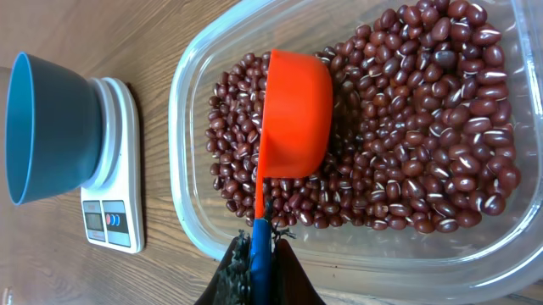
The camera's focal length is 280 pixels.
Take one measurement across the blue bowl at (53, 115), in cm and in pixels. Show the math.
Real size ≈ 14.0 cm
Opposite edges: (53, 63), (53, 196)
Size in the image = 196 - 63 = 133 px
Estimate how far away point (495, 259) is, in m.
0.120
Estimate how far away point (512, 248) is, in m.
0.116
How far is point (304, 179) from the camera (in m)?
0.146
